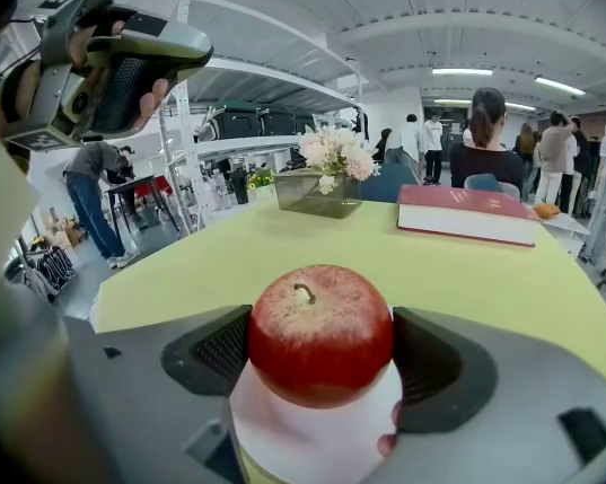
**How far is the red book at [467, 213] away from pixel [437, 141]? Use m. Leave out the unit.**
4.110

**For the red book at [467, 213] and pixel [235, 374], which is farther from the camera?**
red book at [467, 213]

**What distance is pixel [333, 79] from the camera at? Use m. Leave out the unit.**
1.627

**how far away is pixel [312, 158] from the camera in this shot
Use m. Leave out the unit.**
0.281

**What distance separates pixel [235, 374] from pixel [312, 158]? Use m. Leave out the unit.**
0.303

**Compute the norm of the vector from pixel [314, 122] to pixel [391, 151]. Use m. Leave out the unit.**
0.776

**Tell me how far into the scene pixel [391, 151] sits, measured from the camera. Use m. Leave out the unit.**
1.348

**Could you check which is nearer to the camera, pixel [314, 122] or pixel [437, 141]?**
pixel [314, 122]

